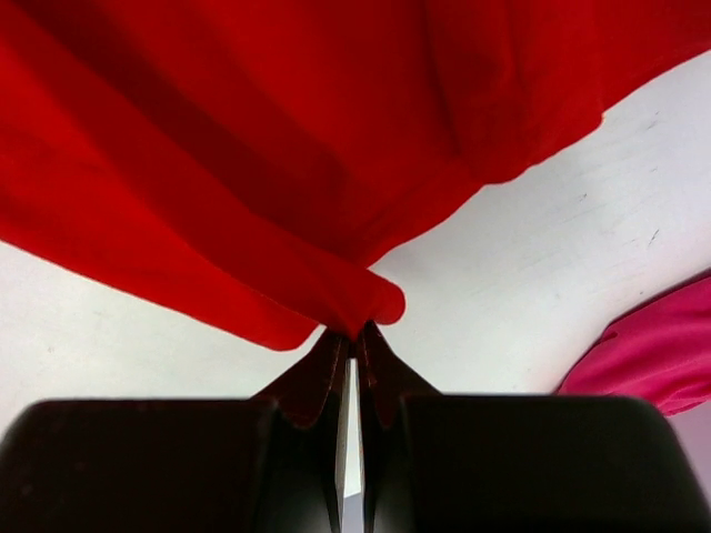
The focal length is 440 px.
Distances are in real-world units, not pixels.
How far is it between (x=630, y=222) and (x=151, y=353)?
0.720 feet

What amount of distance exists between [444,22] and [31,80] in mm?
105

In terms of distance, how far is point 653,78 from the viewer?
5.18 inches

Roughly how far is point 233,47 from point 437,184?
77 mm

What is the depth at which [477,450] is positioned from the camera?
31 mm

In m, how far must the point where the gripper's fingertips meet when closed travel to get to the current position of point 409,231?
0.04

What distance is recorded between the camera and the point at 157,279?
16.3 cm

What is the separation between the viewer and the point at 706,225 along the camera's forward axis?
0.19 metres

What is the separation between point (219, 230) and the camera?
0.476 feet

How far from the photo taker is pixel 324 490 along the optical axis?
0.06 m

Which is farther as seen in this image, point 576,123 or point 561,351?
point 561,351

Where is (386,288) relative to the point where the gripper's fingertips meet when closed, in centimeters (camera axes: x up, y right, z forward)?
(1.2, 1.3, 2.0)

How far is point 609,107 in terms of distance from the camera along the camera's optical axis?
0.449ft

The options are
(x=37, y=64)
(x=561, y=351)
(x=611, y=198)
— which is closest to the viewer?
(x=37, y=64)

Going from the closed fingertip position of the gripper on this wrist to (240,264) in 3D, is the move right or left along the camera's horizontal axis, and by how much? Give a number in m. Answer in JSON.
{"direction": "left", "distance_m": 0.038}

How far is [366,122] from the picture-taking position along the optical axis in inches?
5.20

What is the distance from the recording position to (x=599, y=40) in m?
0.12

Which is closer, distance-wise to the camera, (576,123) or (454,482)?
(454,482)

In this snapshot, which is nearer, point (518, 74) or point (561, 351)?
point (518, 74)

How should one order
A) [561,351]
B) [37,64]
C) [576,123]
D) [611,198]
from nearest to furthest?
[37,64] → [576,123] → [611,198] → [561,351]

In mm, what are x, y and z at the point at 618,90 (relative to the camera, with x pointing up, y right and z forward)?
(53, 82, 133)

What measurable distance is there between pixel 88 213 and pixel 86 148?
0.03m

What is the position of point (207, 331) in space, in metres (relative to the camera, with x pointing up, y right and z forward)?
(-0.030, -0.065, 0.196)

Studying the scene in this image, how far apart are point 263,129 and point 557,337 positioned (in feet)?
0.66

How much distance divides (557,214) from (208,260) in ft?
0.44

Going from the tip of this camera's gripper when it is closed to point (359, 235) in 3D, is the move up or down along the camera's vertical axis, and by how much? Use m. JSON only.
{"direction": "up", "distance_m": 0.031}

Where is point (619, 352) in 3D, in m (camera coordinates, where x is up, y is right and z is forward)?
(-0.050, 0.151, 0.245)
